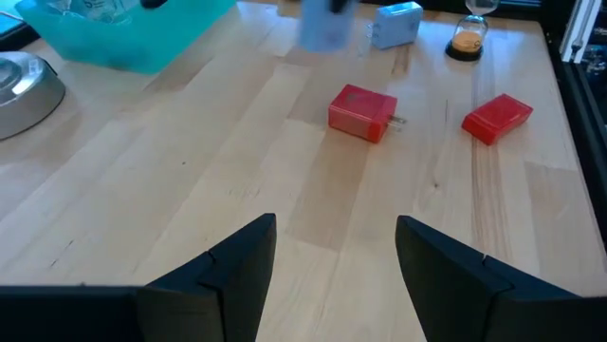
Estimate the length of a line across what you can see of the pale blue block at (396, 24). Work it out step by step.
Actual size ~ 6.3 cm
Edges: (372, 29), (419, 21)
Size in pixels = sqrt((419 - 372)**2 + (29 - 21)**2) = 48 px
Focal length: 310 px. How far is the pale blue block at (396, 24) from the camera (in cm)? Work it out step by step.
Distance from the camera = focal length * actual size / size in pixels = 310 * 6.3 / 48 = 40.7 cm
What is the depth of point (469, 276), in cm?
6.4
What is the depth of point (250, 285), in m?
0.08
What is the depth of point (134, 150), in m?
0.31
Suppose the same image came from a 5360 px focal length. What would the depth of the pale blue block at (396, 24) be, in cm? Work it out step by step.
Distance from the camera = focal length * actual size / size in pixels = 5360 * 6.3 / 48 = 703.5 cm
